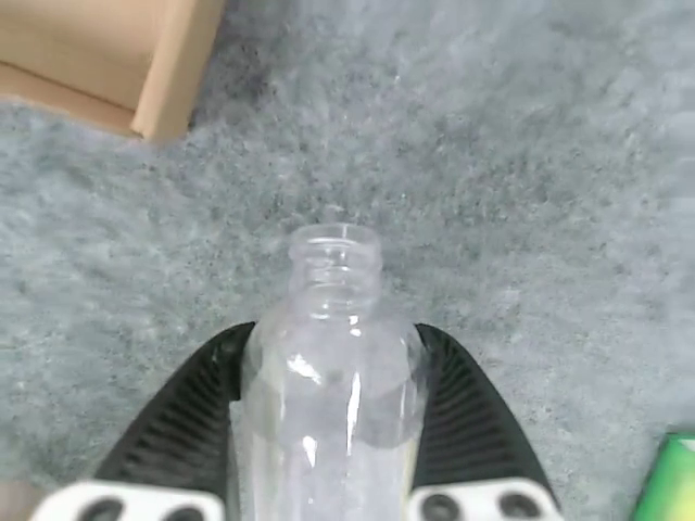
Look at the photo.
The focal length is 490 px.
What's the camera-distance offset of point [572, 248] beyond point [41, 64], in centimetres? Format: JSON Answer: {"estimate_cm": 4.9}
What's the camera-distance offset of point [383, 255] beyond point [131, 147], in centimetres? Format: JSON Answer: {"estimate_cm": 2.5}
What's the depth to point [624, 90], in centimetres? Format: JSON Answer: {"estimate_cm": 18.6}
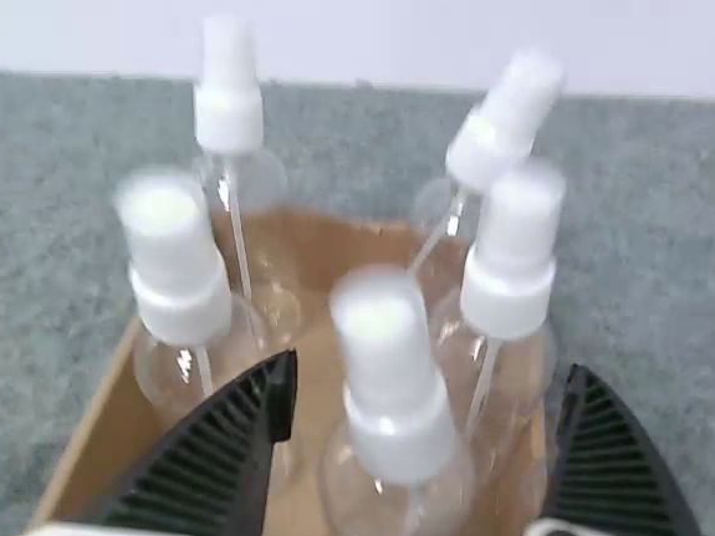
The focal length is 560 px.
What's the camera-distance offset of point [444, 20] beyond point [166, 233], in centimetres? Format: JSON Answer: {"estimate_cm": 26.2}
What's the depth to point [168, 272], in centimetres? Format: JSON Answer: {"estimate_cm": 13.9}
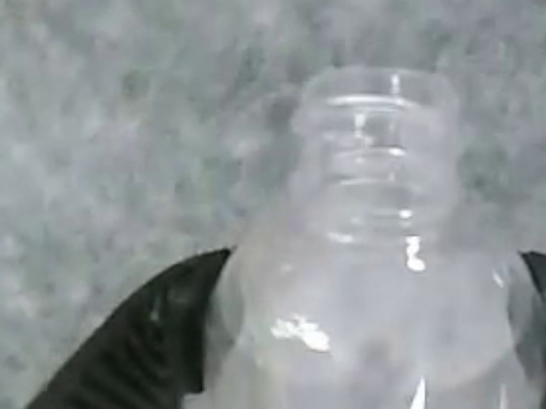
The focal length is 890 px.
What's the depth to point [425, 16], in centimetres? Format: JSON Answer: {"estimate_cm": 16.2}
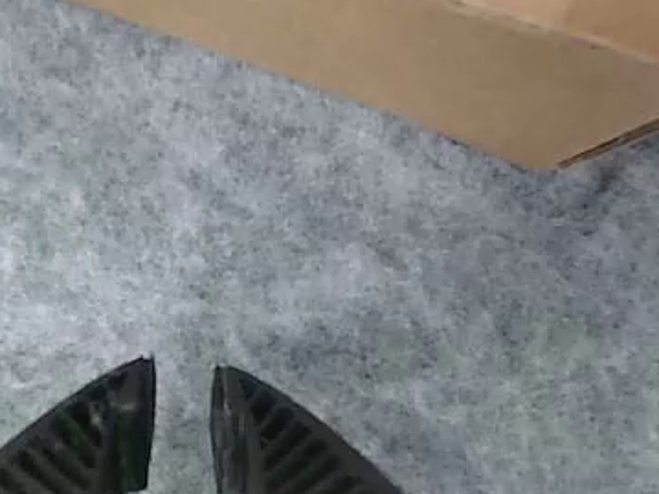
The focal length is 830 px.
What's the depth to point [164, 215], in centimetres? Format: JSON Answer: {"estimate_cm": 14.0}
